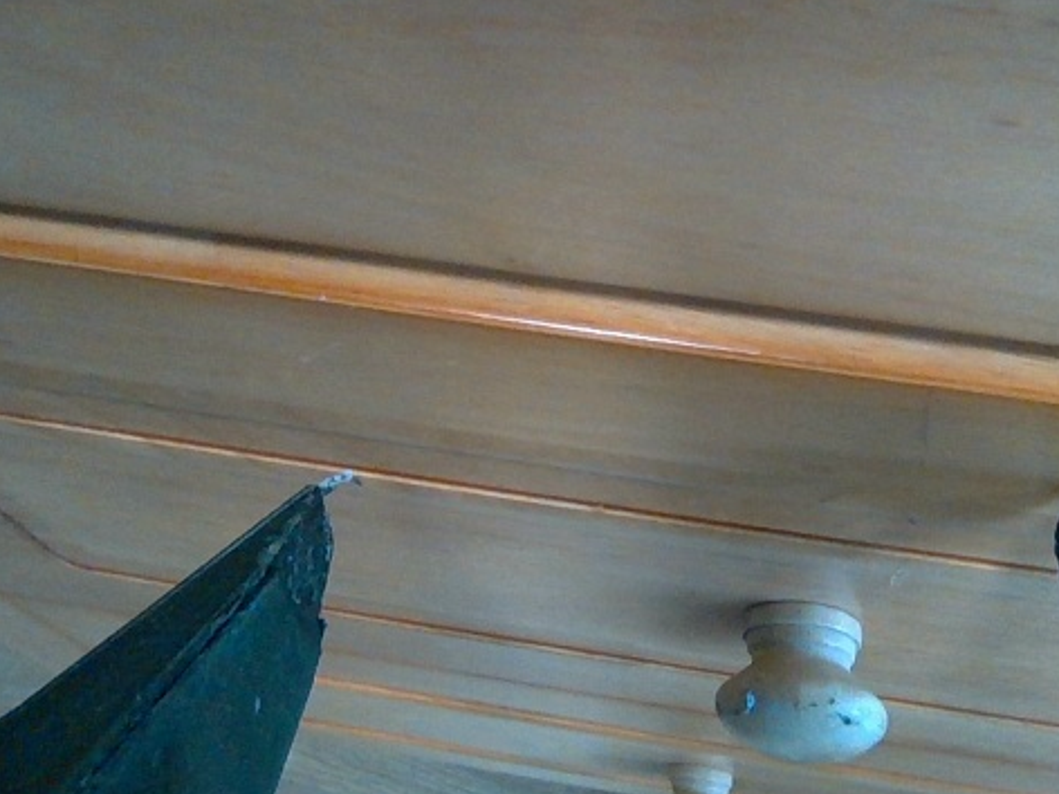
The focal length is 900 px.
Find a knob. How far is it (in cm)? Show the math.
Pixel: (799, 687)
Edges: (800, 602), (800, 761)
Span in pixels = 761 - 602 = 159 px
Physical span ≈ 2.2 cm
Depth = focal length × physical span / span in pixels = 900 × 2.2 / 159 = 12.5 cm
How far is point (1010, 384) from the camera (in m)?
0.09
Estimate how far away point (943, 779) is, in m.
0.21
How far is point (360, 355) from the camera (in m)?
0.10
